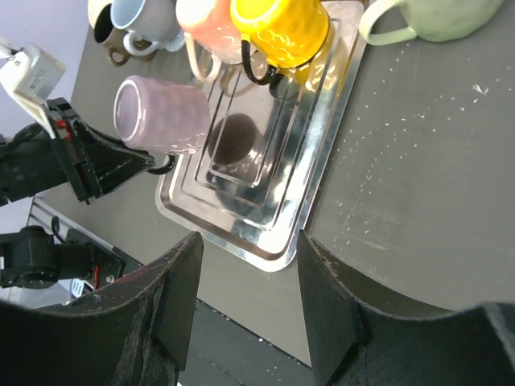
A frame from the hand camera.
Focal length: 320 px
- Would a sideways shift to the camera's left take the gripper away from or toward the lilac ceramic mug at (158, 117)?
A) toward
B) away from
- A) toward
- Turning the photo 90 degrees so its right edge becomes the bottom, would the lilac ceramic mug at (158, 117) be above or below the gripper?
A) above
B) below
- A) above
